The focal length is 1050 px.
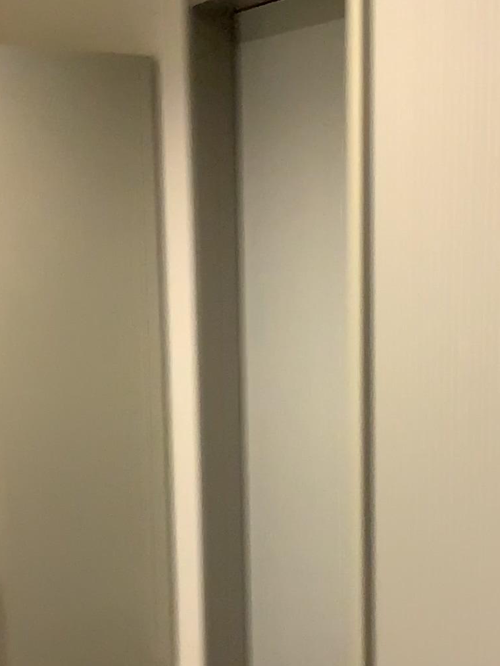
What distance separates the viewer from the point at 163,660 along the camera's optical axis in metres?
3.17

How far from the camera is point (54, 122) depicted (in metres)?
2.85

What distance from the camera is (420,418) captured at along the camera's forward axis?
4.73 feet

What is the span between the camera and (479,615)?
1364mm

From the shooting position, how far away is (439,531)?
1.42 meters

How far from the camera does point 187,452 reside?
3013mm

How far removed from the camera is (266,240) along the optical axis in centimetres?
278

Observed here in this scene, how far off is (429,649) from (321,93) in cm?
147

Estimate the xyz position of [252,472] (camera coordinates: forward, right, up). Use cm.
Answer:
(293, 1, -39)

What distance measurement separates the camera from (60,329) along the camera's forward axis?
2.90 m

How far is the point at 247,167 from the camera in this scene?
9.33 feet

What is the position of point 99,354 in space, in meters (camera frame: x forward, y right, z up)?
(2.97, -0.42, -0.06)

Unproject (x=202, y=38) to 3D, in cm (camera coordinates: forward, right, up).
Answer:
(288, -13, 79)
